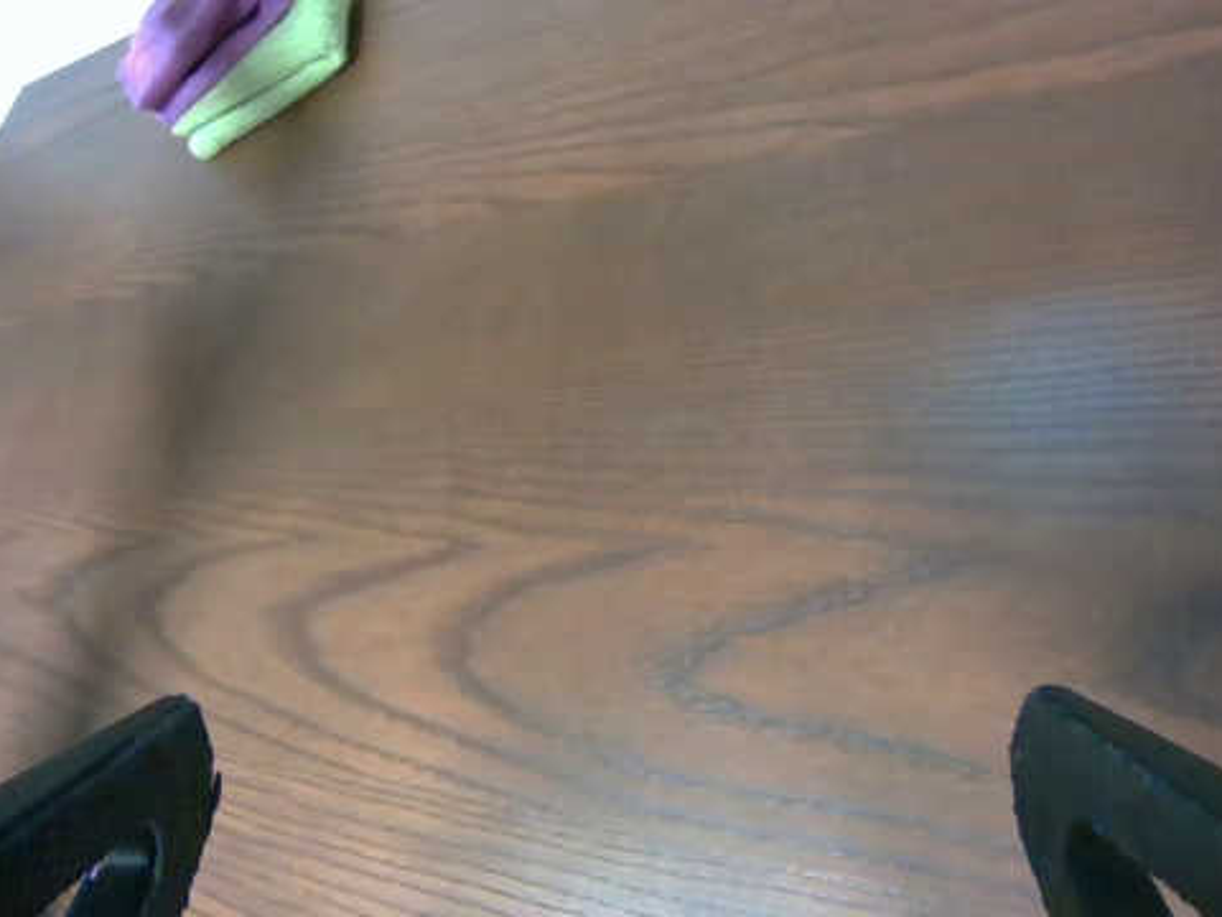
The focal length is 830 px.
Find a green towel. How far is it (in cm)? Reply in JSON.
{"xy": [301, 52], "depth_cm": 56.4}
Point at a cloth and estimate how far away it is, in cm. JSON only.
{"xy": [148, 77], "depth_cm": 59.6}
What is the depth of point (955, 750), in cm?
23.4
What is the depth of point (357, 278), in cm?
46.3
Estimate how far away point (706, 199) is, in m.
0.364
